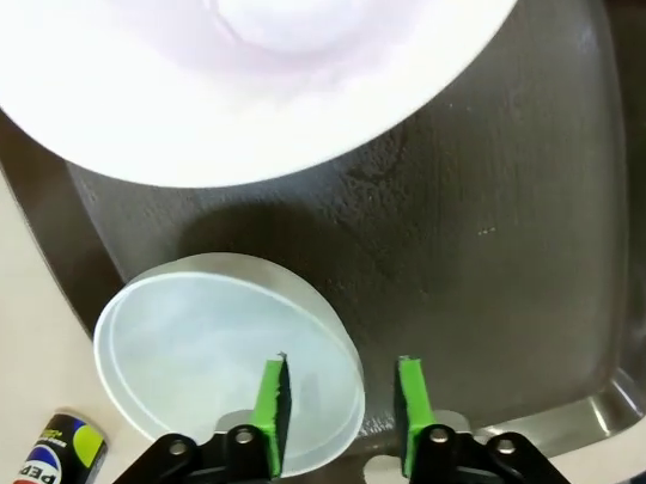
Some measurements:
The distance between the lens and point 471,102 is 15.9 cm.
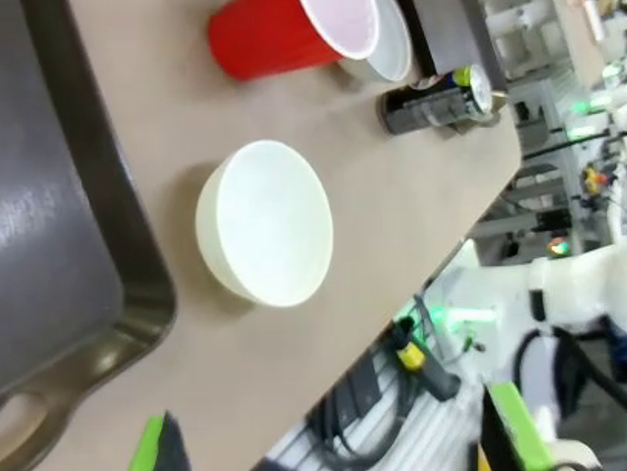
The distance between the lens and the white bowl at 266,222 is 37.6 cm.
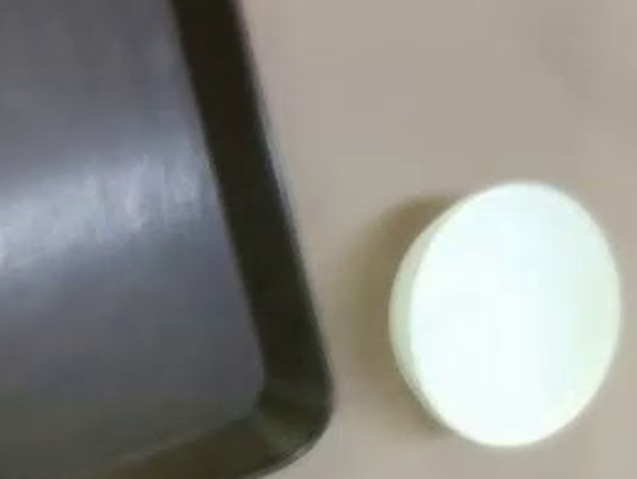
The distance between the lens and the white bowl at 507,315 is 36.6 cm.
